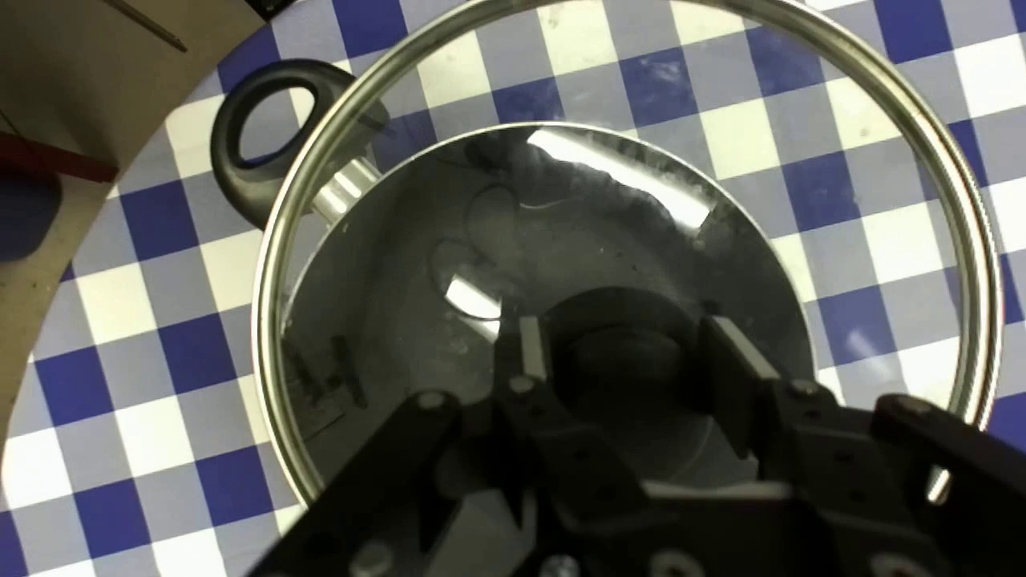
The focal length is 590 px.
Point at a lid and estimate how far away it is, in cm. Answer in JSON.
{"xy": [810, 133], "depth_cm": 36.3}
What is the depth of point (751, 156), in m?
0.36
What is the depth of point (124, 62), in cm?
107.3
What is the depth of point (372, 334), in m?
0.21
